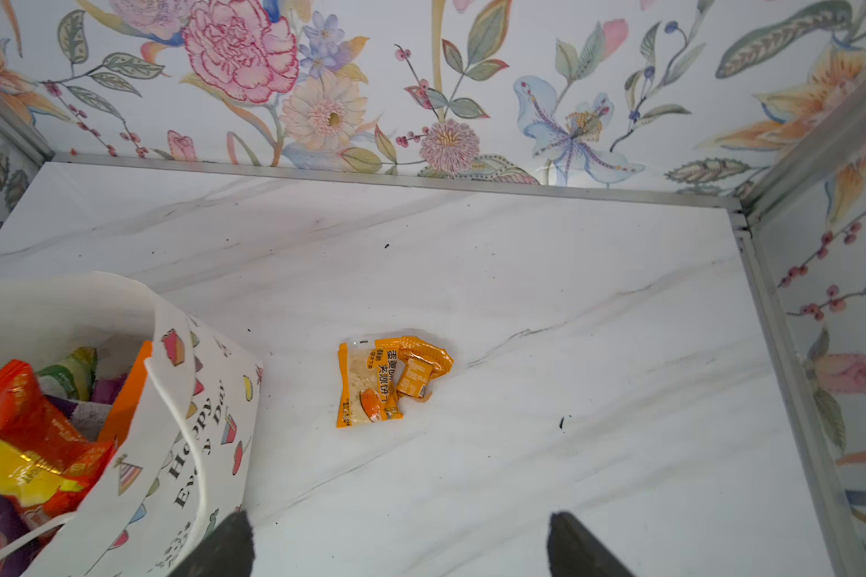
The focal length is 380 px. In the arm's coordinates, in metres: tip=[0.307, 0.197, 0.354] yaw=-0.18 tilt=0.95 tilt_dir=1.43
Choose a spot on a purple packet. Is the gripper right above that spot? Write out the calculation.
Purple packet: at (0, 527)
Spot straight below the gripper: (412, 528)
Offset right in the image ~ -0.244 m
Offset up in the image ~ 0.003 m
Image right, in the arm's axes = (cos(yaw), sin(yaw)) = (cos(-0.18), sin(-0.18)) = (0.984, -0.179)
Image up, in the arm's axes = (-sin(yaw), cos(yaw)) = (0.179, 0.984)
Move = offset right * image right + offset up * image up = -0.244 * (0.984, -0.179) + 0.003 * (0.179, 0.984) = (-0.240, 0.047) m
Target = tip + move = (0.307, 0.197) + (-0.240, 0.047) = (0.067, 0.244) m
Distance to move = sqrt((-0.240)**2 + 0.047**2) = 0.245 m
Lined up (within 0.02 m)? 0.245 >= 0.02, so no
